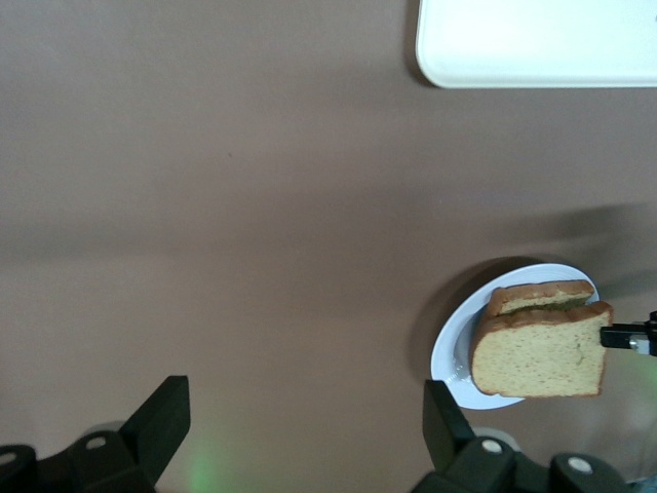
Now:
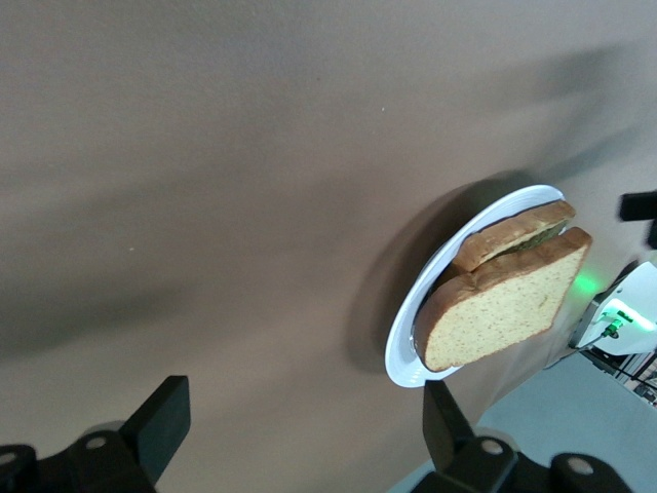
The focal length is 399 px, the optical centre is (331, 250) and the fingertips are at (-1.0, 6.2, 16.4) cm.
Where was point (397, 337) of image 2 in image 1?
[443, 349]
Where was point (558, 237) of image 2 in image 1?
[584, 306]
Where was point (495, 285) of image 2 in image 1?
[524, 325]
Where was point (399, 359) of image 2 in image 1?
[445, 369]
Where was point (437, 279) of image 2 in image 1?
[476, 318]
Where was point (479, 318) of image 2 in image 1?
[515, 353]
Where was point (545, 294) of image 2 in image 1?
[580, 352]
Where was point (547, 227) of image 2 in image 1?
[567, 296]
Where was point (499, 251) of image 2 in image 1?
[521, 303]
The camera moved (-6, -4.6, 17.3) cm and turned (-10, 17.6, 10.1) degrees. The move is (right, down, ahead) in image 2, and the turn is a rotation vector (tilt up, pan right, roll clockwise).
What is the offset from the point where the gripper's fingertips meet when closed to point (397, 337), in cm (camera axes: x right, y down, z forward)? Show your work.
In image 1: (443, 349)
Lens distortion: small
Corrected for the turn = (443, 349) rotated by (10, -17.6, -10.1) degrees = (325, 266)
Disparity in x = 325 - 397 = -72 px
Pixels from centre = 325 - 331 = -6 px
Depth = (focal length × move right - pixels from centre × move ahead) / disparity = (399 × (-6) - (-6) × 17.3) / (-72) = (-2394 - (-103.8)) / (-72) = -2290.2 / (-72) = 31.8 cm
Right of the camera = (x - centre x) × depth / focal length = (397 - 331) × 31.8 / 399 = 5.3 cm
Down from the camera = (y - centre y) × depth / focal length = (337 - 250) × 31.8 / 399 = 6.9 cm
From the fingertips = (right, down, depth) - fingertips = (5.3, 6.9, 31.8) - (-1.0, 6.2, 16.4) = (6.3, 0.7, 15.4) cm
Would the fingertips close on that exact spot? no
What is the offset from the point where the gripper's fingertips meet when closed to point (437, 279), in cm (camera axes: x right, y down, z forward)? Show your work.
In image 1: (476, 318)
Lens distortion: small
Corrected for the turn = (476, 318) rotated by (10, -17.6, -10.1) degrees = (350, 231)
Disparity in x = 350 - 437 = -87 px
Pixels from centre = 350 - 331 = 19 px
Depth = (focal length × move right - pixels from centre × move ahead) / disparity = (399 × (-6) - 19 × 17.3) / (-87) = (-2394 - 328.7) / (-87) = -2722.7 / (-87) = 31.3 cm
Right of the camera = (x - centre x) × depth / focal length = (437 - 331) × 31.3 / 399 = 8.3 cm
Down from the camera = (y - centre y) × depth / focal length = (279 - 250) × 31.3 / 399 = 2.3 cm
From the fingertips = (right, down, depth) - fingertips = (8.3, 2.3, 31.3) - (-1.0, 6.2, 16.4) = (9.3, -3.9, 14.9) cm
Would the fingertips close on that exact spot? no
